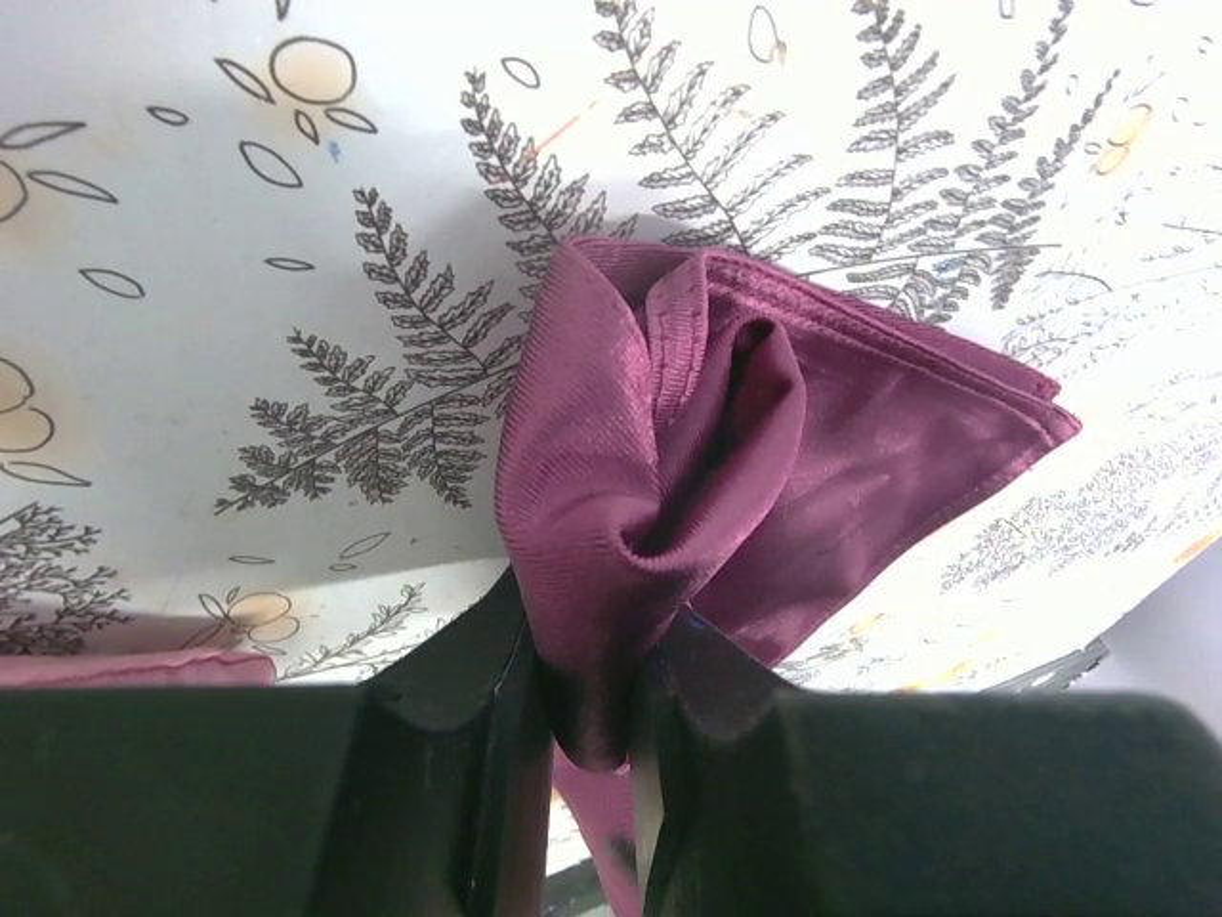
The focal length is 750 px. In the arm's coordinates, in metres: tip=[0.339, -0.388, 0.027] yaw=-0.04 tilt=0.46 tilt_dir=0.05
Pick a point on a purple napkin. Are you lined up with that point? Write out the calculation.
Purple napkin: pixel (736, 438)
Spot straight below the gripper: (574, 531)
Offset right in the picture ≈ 0.030 m
Offset up in the picture ≈ 0.021 m
Picture right, in the arm's axes = (cos(yaw), sin(yaw)) = (cos(-0.04), sin(-0.04)) = (0.999, -0.040)
Picture up, in the arm's axes = (-sin(yaw), cos(yaw)) = (0.040, 0.999)
Move = offset right × picture right + offset up × picture up = 0.030 × (0.999, -0.040) + 0.021 × (0.040, 0.999) = (0.031, 0.020) m
New position = tip + move = (0.339, -0.388) + (0.031, 0.020) = (0.370, -0.368) m
Distance to move = √(0.031² + 0.020²) = 0.037 m
Lined up (within 0.02 m)? 0.037 ≥ 0.02, so no
